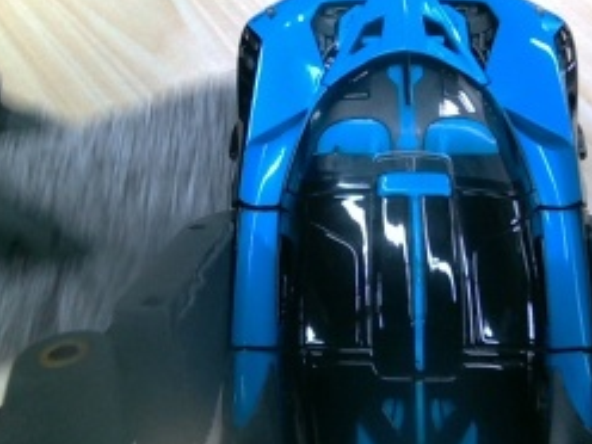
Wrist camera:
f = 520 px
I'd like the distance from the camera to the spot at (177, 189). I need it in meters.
0.148 m
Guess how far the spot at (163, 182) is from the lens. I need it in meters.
0.148 m
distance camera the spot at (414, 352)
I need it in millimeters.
78 mm
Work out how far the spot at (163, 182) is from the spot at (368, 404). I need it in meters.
0.092 m
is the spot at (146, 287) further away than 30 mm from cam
yes
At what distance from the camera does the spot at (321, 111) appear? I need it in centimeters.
8.9 cm
